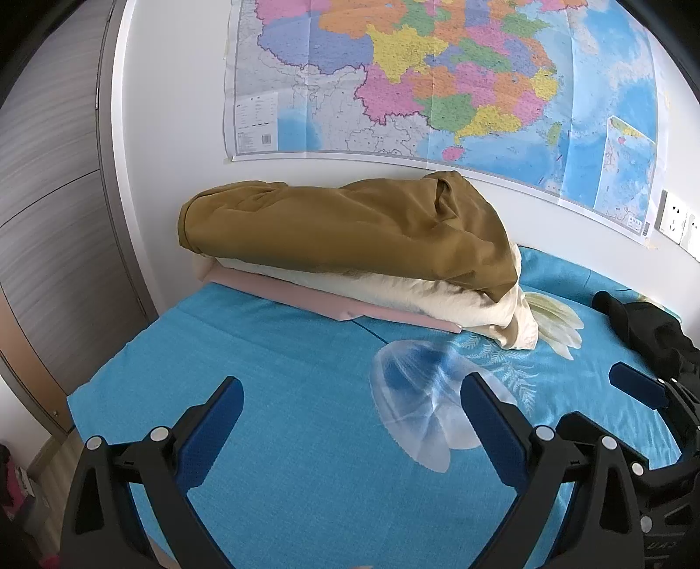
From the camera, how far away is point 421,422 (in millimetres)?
215

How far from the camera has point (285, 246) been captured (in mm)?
332

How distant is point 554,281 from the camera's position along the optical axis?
0.417 metres

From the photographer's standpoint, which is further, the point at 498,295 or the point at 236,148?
the point at 236,148

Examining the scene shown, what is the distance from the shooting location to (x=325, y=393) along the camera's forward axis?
0.240 meters

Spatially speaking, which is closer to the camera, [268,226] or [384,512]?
[384,512]

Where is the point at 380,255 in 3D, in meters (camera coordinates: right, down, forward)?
(0.032, -0.050, 0.298)

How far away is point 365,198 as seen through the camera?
1.147ft

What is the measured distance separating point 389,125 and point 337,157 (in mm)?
133

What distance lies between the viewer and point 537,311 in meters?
0.351

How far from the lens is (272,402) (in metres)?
0.228

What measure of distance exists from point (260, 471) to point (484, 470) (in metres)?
0.179

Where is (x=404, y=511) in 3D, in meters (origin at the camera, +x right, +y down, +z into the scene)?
(0.038, 0.151, 0.149)

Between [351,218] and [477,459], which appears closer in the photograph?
[477,459]

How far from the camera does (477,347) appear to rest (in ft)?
0.949

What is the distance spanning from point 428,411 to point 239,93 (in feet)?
2.497

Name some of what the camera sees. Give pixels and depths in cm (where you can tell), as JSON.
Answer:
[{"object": "folded pink cloth", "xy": [298, 293], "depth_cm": 35.5}, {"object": "mustard-brown garment", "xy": [350, 232], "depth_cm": 31.0}, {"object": "cream garment", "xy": [460, 302], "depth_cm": 27.6}, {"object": "black garment", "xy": [643, 324]}]

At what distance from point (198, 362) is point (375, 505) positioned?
0.225 metres
